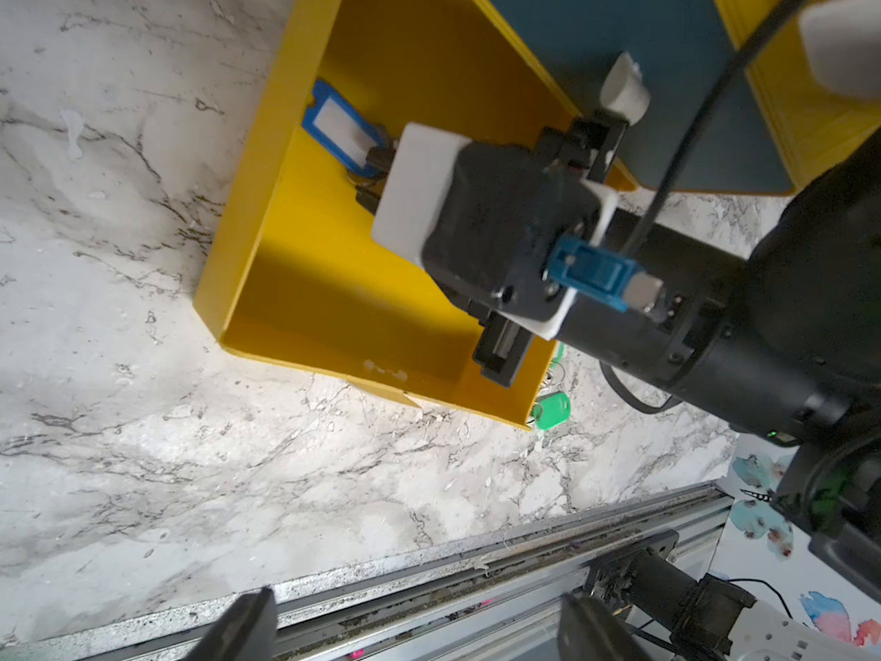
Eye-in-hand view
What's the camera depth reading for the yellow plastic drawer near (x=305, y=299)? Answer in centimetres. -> 23.8 cm.
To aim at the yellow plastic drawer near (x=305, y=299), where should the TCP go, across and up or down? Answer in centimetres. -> Left: 5.6 cm, then up: 0.3 cm.
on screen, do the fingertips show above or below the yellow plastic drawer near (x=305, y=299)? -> Below.
